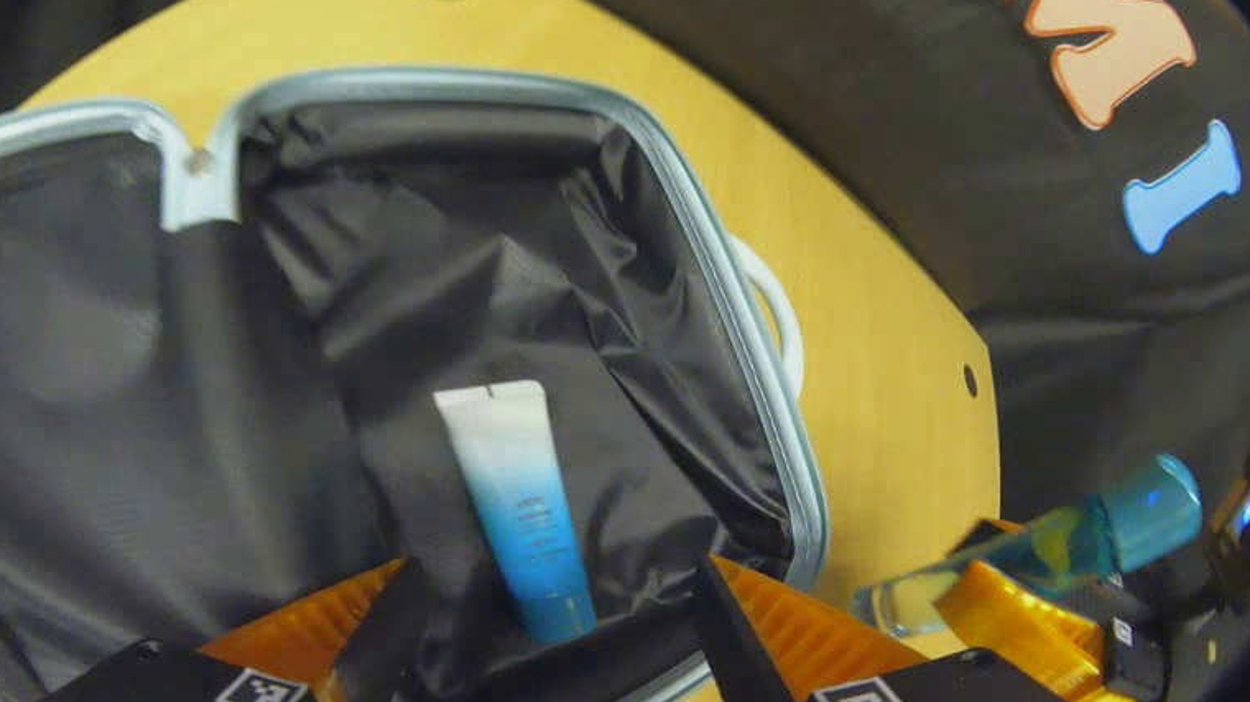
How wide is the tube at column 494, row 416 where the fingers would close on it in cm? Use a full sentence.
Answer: The width of the tube at column 494, row 416 is 3.6 cm.
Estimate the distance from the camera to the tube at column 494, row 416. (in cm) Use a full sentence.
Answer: The tube at column 494, row 416 lies at roughly 21.7 cm from the camera.
